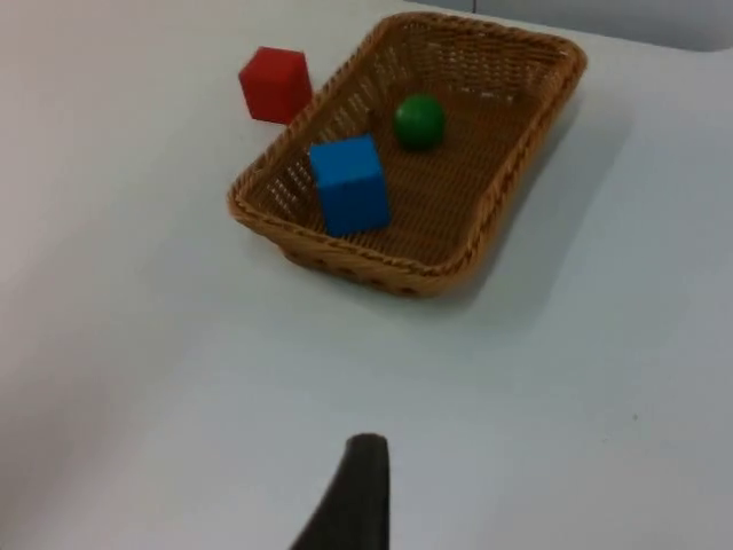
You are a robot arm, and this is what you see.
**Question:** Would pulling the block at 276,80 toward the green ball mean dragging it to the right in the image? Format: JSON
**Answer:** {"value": "yes"}

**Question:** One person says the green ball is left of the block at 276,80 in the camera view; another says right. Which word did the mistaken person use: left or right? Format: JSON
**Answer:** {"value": "left"}

